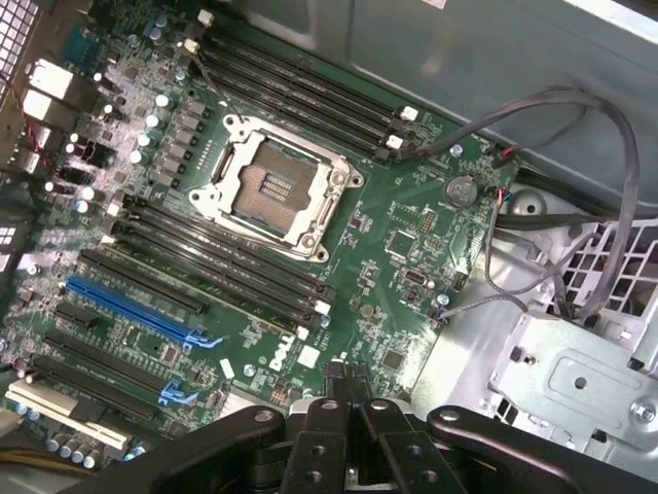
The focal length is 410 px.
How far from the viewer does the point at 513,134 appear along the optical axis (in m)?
0.256

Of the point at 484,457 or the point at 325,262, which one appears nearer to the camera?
the point at 484,457

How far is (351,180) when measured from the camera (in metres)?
0.273

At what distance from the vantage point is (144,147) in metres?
0.272

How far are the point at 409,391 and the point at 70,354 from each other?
233 mm

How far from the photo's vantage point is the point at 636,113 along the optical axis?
183mm

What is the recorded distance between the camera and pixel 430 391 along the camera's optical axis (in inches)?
11.68

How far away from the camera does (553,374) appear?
19.9cm

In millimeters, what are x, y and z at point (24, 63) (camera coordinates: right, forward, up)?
(-182, 240, 113)

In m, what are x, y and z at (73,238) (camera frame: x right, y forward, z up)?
(-0.176, 0.278, 0.010)

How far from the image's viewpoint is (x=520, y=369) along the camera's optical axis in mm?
199

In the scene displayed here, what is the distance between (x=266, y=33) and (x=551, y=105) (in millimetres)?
186

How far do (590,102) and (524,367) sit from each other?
0.418 feet

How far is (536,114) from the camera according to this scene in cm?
22.1

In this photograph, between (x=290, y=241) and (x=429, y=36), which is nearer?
(x=429, y=36)

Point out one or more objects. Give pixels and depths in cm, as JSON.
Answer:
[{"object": "metal drive cage", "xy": [576, 381], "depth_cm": 20.2}, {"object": "green motherboard", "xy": [411, 237], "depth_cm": 27.6}, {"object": "empty processor socket", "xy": [272, 189], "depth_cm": 27.4}]

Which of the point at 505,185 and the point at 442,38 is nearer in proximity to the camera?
the point at 442,38

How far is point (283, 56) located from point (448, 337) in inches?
8.96
